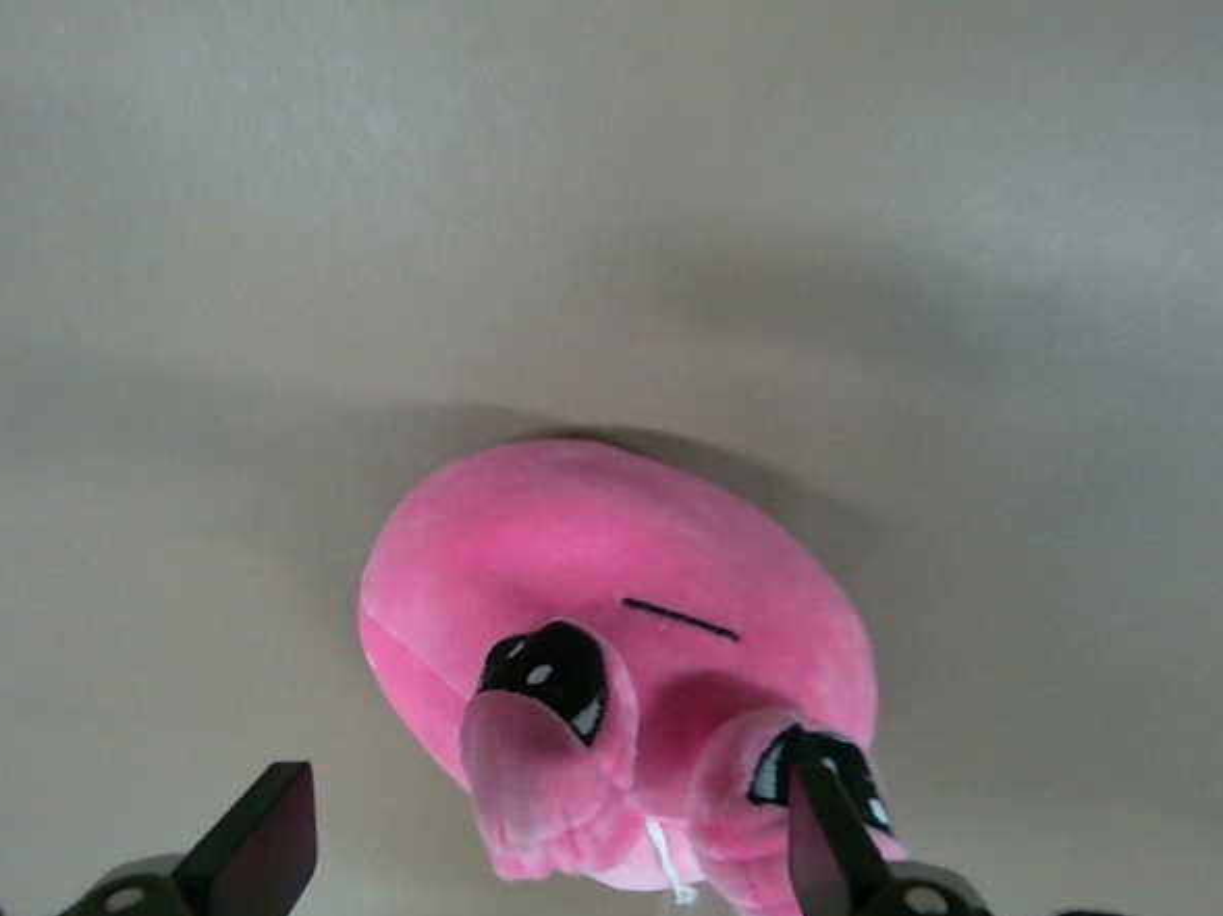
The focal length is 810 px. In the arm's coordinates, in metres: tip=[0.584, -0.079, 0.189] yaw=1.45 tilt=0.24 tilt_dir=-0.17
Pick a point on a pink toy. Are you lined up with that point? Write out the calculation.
Pink toy: at (617, 653)
Spot straight below the gripper: (562, 706)
Error right in the picture ≈ 0.015 m
Error up in the picture ≈ 0.004 m
Picture right, in the arm's axes = (cos(yaw), sin(yaw)) = (cos(1.45), sin(1.45)) = (0.121, 0.993)
Picture up, in the arm's axes = (-sin(yaw), cos(yaw)) = (-0.993, 0.121)
Move = error right · picture right + error up · picture up = 0.015 · (0.121, 0.993) + 0.004 · (-0.993, 0.121) = (-0.002, 0.015) m
New position = tip + move = (0.584, -0.079) + (-0.002, 0.015) = (0.582, -0.064) m
Length of the move = √((-0.002)² + 0.015²) = 0.015 m
Lined up (within 0.02 m)? 0.015 < 0.02, so yes
